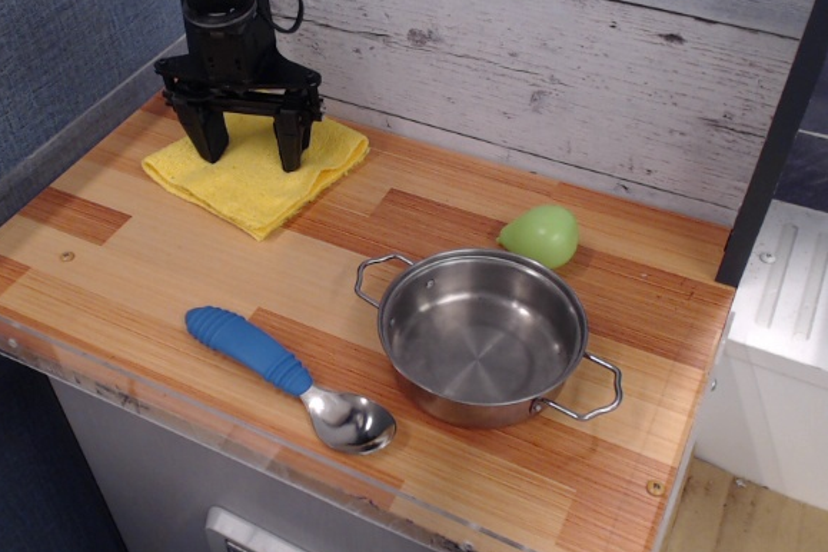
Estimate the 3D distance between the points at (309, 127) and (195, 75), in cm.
7.8
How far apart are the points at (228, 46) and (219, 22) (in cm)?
2.1
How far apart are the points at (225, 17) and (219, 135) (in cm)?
11.1
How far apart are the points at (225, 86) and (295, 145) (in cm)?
5.4
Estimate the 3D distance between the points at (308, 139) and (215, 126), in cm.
6.1
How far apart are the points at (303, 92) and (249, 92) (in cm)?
3.5
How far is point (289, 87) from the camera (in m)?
0.52
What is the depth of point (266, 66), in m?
0.51
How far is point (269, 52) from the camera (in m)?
0.52
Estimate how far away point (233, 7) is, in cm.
46.7
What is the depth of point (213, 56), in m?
0.49
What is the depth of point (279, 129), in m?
0.52
